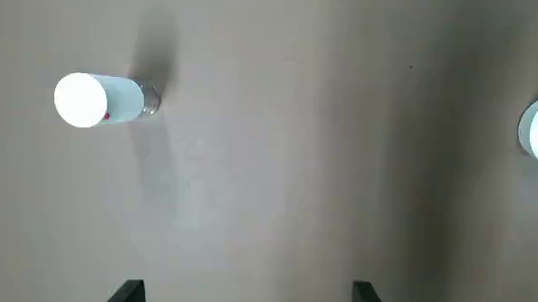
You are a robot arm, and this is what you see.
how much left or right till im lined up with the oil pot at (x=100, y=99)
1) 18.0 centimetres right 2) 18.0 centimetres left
2
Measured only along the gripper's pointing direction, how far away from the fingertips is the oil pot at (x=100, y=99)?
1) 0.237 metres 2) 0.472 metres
1
